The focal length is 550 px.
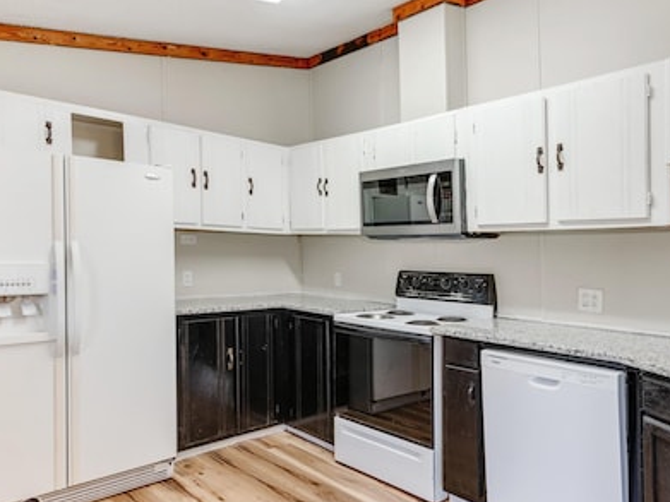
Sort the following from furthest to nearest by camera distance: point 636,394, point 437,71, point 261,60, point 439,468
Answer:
point 261,60 → point 437,71 → point 439,468 → point 636,394

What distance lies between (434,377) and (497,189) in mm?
1032

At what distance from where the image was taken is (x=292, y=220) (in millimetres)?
4264

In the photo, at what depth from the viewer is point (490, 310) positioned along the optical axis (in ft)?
10.3

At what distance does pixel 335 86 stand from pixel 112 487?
3217mm

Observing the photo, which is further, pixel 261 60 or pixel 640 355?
pixel 261 60

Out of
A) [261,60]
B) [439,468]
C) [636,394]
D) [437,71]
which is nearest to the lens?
[636,394]

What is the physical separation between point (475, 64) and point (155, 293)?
2337 millimetres

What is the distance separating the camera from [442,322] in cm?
300

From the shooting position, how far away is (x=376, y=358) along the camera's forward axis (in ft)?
10.3

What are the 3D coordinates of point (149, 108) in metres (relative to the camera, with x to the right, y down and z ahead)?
(-1.31, -1.02, 4.13)

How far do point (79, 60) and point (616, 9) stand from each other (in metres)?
3.33

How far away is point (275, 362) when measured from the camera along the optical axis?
3890 mm

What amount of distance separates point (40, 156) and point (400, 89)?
2145 mm

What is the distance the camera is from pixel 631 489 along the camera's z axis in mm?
1939

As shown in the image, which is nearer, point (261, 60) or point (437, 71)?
point (437, 71)

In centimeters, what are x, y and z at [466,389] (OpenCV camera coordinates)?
(65, 67, 261)

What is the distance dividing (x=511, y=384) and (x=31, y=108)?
9.68 ft

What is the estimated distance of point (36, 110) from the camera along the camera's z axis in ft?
10.7

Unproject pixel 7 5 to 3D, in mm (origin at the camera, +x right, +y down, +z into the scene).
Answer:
(-1869, -1414, 3415)

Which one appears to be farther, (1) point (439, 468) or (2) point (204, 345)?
(2) point (204, 345)

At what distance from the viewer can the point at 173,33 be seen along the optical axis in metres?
3.95

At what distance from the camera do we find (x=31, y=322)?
114 inches
